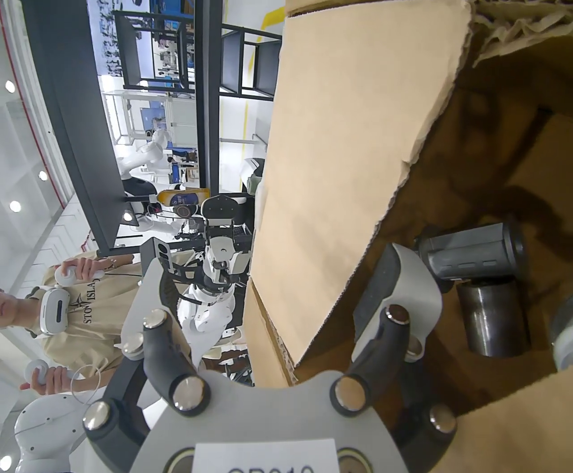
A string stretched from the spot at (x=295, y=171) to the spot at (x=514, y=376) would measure 9 inches.
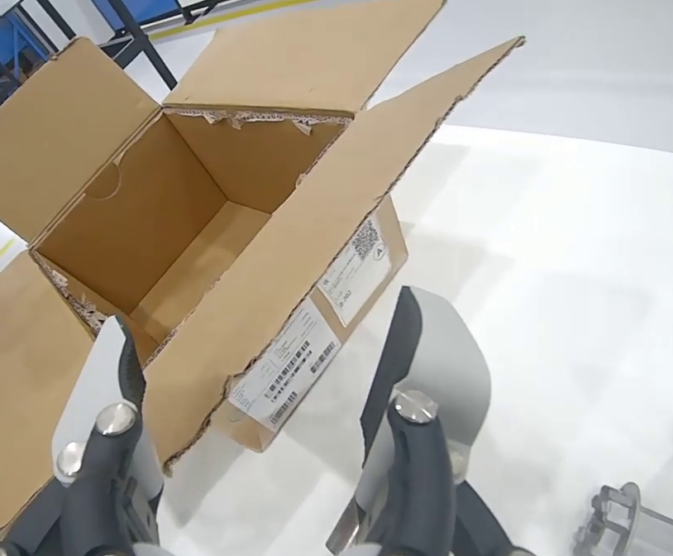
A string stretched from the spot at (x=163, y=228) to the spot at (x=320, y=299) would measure 11 inches.
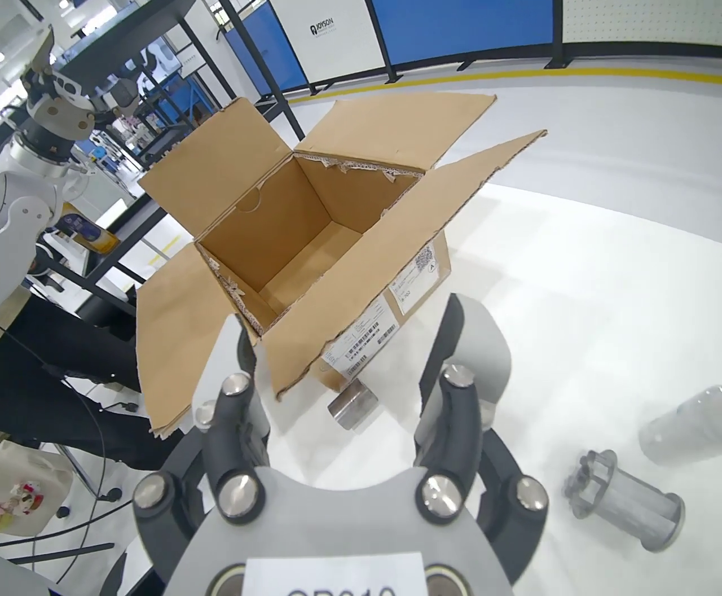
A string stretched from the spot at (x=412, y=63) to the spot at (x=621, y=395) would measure 124 inches.
